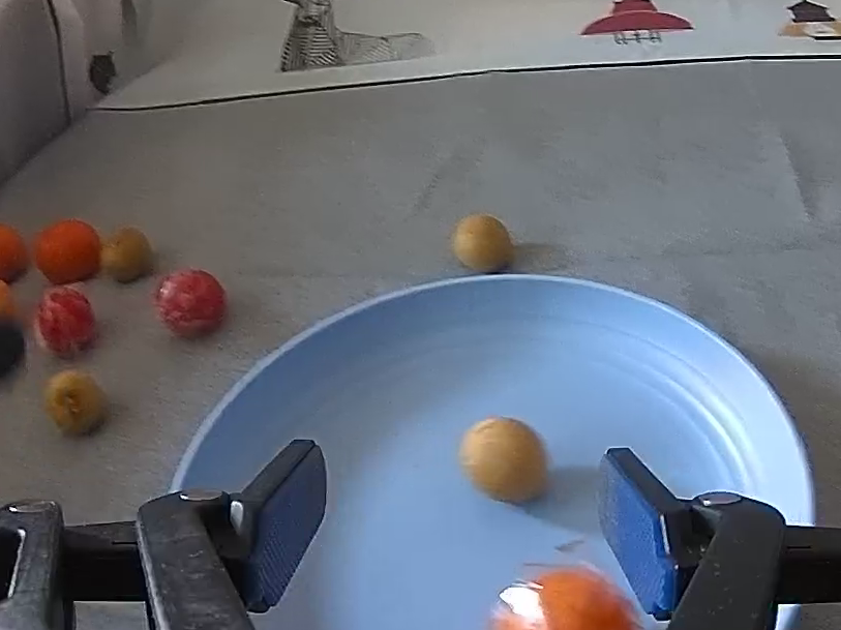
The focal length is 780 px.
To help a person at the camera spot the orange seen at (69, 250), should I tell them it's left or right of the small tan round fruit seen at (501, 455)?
left
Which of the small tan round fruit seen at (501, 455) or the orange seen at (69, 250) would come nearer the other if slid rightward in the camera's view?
the orange
